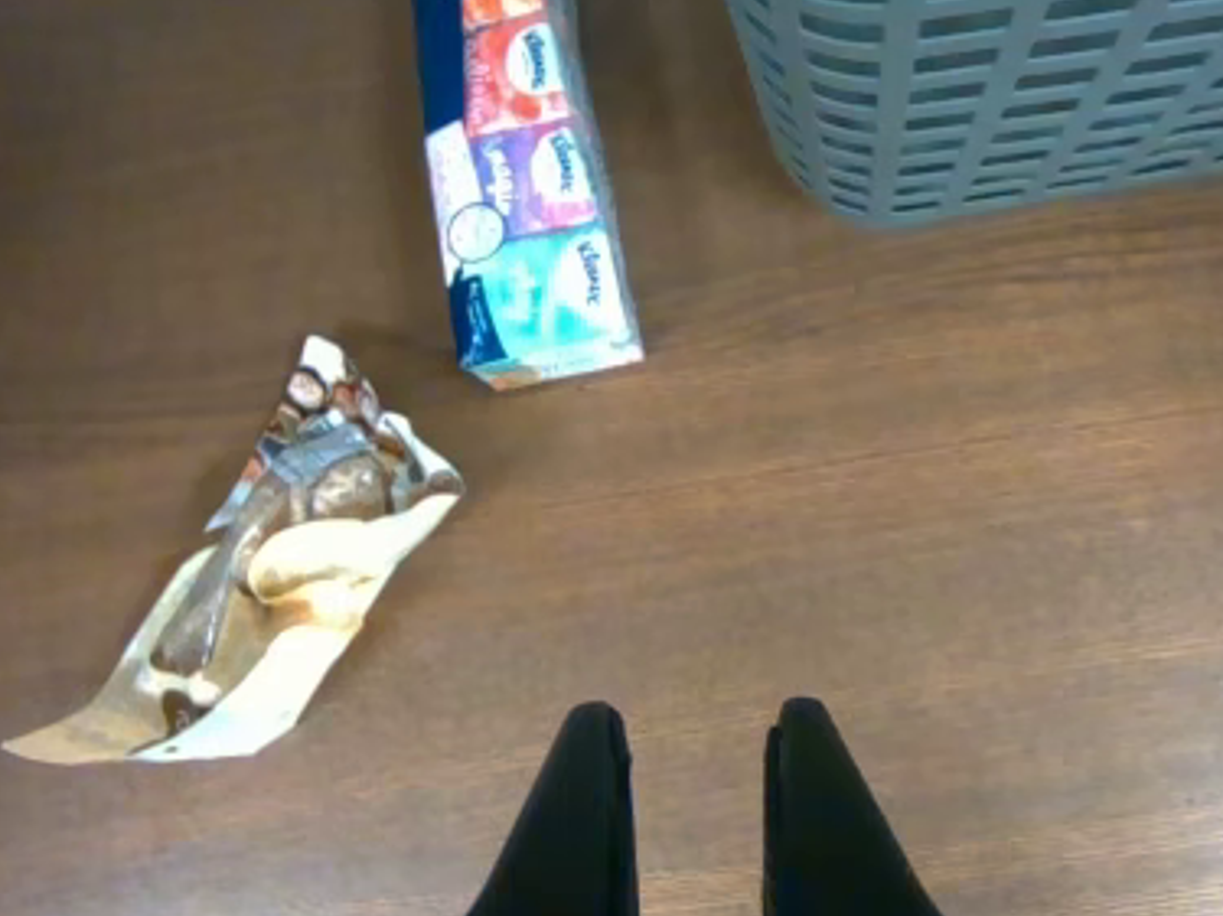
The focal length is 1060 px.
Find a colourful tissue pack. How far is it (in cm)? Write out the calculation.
Location: (523, 190)
Endpoints: (427, 124), (583, 93)
Apparent span = sqrt((583 - 427)^2 + (124 - 93)^2) = 159 px
Physical span: about 7.2 cm
Distance = focal length * physical span / apparent span = 1060 * 7.2 / 159 = 48.0 cm
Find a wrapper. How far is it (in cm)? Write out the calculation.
Location: (340, 497)
Endpoints: (132, 757), (392, 411)
Apparent span = sqrt((392 - 132)^2 + (757 - 411)^2) = 433 px
Physical span: about 17.6 cm
Distance = focal length * physical span / apparent span = 1060 * 17.6 / 433 = 43.1 cm
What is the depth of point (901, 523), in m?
0.48
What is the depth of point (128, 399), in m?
0.51
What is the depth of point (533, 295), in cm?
45.3
